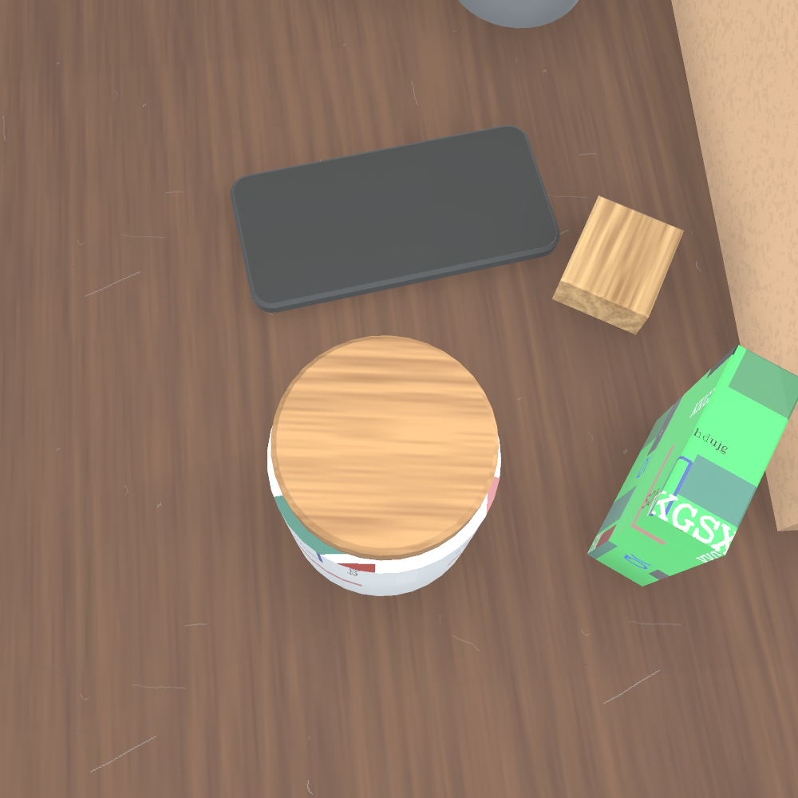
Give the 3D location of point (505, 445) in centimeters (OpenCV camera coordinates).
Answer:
(4.8, 2.1, 38.8)

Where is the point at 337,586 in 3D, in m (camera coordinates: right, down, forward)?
(-0.026, 0.079, 0.366)

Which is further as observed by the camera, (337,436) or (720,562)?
(720,562)

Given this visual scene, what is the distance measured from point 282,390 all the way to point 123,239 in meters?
0.110

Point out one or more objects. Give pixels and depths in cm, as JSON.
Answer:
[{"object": "block", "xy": [618, 265], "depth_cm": 39.2}, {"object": "phone", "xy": [392, 218], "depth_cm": 41.3}]

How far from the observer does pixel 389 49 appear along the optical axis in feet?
1.489

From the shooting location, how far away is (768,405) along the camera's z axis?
0.297 metres

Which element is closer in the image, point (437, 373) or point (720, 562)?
point (437, 373)

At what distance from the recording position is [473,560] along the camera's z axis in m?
0.371

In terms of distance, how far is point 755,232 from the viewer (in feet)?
1.264

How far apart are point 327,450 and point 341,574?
0.189 feet

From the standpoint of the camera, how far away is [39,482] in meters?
0.377

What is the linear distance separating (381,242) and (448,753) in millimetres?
226

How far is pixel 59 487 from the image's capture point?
1.234ft

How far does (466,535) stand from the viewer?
29.1cm

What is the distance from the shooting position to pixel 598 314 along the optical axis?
403mm

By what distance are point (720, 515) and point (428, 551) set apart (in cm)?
9.7

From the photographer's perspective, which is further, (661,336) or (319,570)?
(661,336)
